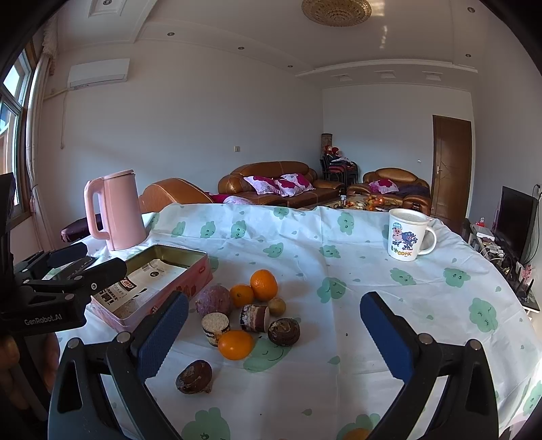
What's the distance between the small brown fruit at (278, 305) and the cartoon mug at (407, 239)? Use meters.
0.30
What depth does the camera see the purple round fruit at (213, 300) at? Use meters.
0.24
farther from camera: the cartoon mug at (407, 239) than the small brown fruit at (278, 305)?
yes
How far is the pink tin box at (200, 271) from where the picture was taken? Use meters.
0.32
